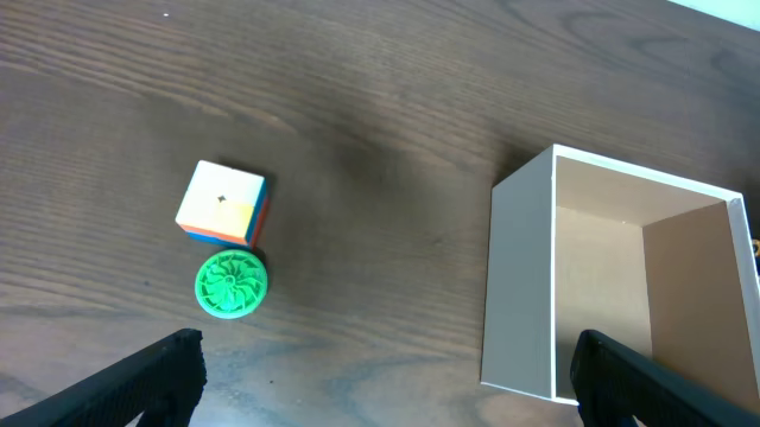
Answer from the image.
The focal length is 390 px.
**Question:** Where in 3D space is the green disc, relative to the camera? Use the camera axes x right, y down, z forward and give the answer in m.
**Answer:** (-0.114, 0.049, 0.289)

